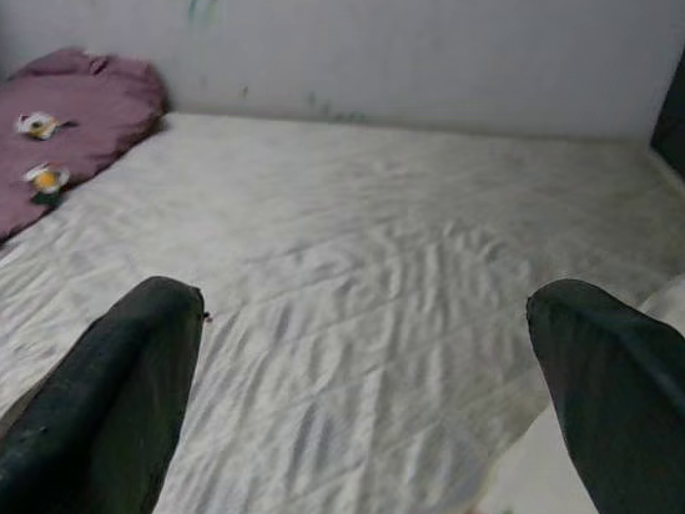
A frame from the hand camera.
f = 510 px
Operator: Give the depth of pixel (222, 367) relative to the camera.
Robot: 60.1 centimeters
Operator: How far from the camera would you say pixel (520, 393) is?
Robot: 58.1 centimeters
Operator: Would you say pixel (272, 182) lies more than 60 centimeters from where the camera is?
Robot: Yes
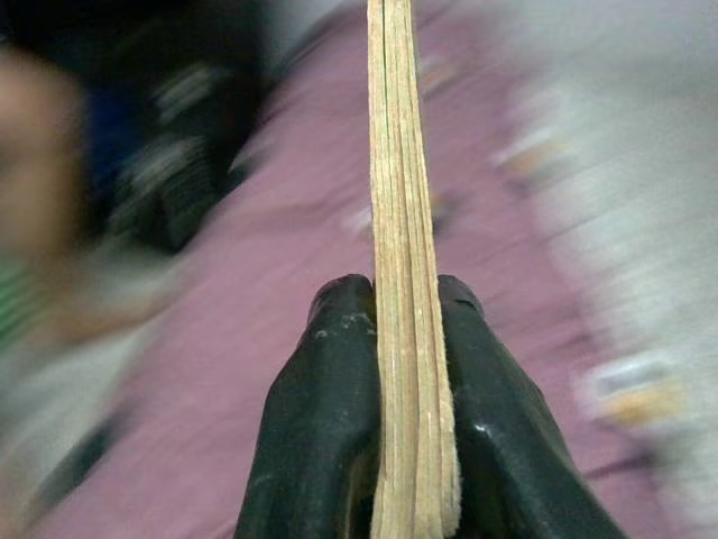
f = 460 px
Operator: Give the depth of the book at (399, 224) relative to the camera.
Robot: 8.3 centimeters
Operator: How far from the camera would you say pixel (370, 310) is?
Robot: 7.9 centimeters
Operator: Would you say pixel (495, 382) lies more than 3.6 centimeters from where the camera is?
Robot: Yes
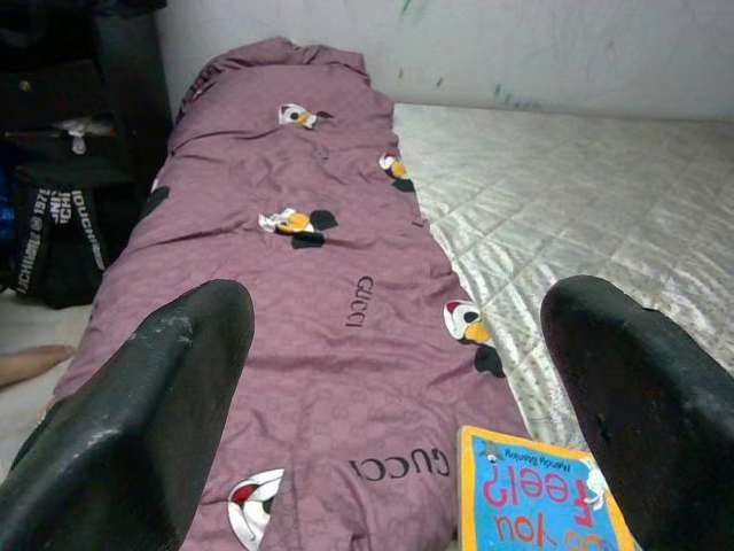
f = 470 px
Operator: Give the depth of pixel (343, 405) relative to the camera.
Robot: 45.3 centimeters
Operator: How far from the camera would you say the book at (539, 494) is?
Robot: 42.6 centimeters
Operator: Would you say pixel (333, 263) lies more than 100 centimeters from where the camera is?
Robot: No
